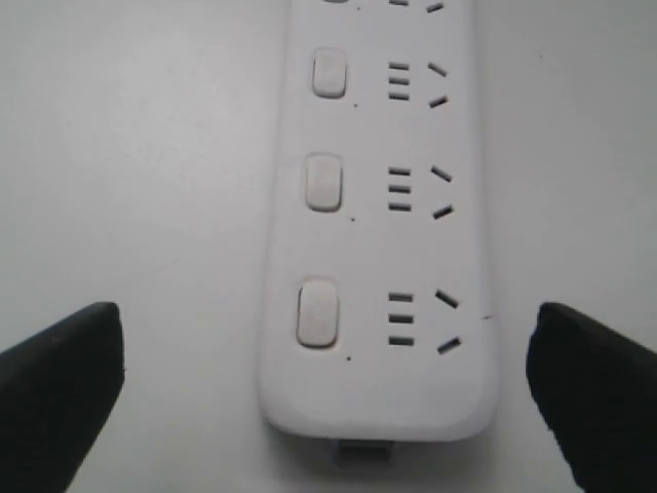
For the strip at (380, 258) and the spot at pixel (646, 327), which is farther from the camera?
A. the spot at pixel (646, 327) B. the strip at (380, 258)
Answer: A
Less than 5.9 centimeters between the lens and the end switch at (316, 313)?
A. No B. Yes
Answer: A
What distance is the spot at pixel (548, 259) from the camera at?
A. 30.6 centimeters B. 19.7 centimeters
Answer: B
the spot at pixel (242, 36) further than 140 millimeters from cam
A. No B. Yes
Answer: B
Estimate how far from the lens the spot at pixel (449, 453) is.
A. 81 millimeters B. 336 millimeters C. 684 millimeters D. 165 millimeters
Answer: D
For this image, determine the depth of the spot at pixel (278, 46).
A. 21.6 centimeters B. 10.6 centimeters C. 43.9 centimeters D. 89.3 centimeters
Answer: A
